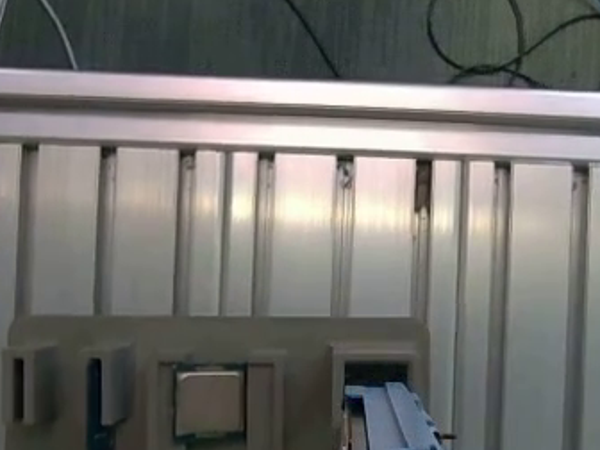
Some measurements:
Question: Less than 80 centimetres between the lens and the spot at pixel (463, 65)?
[A] Yes
[B] No
Answer: [B] No

Question: Along the viewing direction, how far away is the spot at pixel (258, 193)?
[A] 18 centimetres
[B] 37 centimetres
[C] 53 centimetres
[D] 25 centimetres
Answer: [B] 37 centimetres

Question: Could you estimate how far the spot at pixel (158, 50) is from the camera?
[A] 125 centimetres
[B] 200 centimetres
Answer: [A] 125 centimetres

Question: What depth would a depth sensor at the camera report for the spot at pixel (125, 258)?
[A] 20 centimetres
[B] 37 centimetres
Answer: [B] 37 centimetres

Question: Not the pixel distance, the real one: how far is the spot at pixel (258, 193) from the spot at pixel (154, 363)?
[A] 10 centimetres
[B] 6 centimetres
[C] 17 centimetres
[D] 30 centimetres
Answer: [A] 10 centimetres

Question: What distance is the spot at pixel (154, 363) from the camera at?
[A] 53 centimetres
[B] 22 centimetres
[C] 34 centimetres
Answer: [C] 34 centimetres

Question: What's the camera depth reading for the spot at pixel (591, 306)?
[A] 20 centimetres
[B] 11 centimetres
[C] 62 centimetres
[D] 35 centimetres
Answer: [D] 35 centimetres

Question: What depth would a depth sensor at the camera report for the spot at pixel (470, 90)?
[A] 20 centimetres
[B] 36 centimetres
Answer: [B] 36 centimetres

